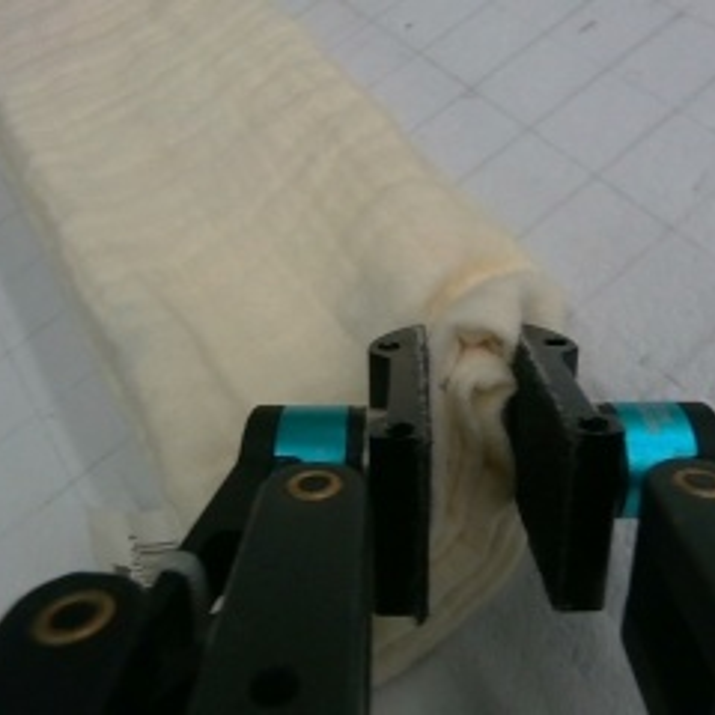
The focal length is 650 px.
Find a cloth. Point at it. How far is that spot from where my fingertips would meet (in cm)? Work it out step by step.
Where the fingertips would meet: at (449, 394), depth ≈ 11.2 cm
Cloth: at (260, 233), depth ≈ 12.6 cm
Forward = object depth - fingertip depth = 12.6 - 11.2 = 1.4 cm
Right of the fingertips ≈ -3.6 cm
Down from the fingertips ≈ -3.0 cm
Total distance = √(forward² + right² + down²) = √(1.4² + (-3.6)² + (-3.0)²) = 4.9 cm
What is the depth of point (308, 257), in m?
0.12
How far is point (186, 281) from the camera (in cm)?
12.3
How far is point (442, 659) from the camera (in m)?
0.10
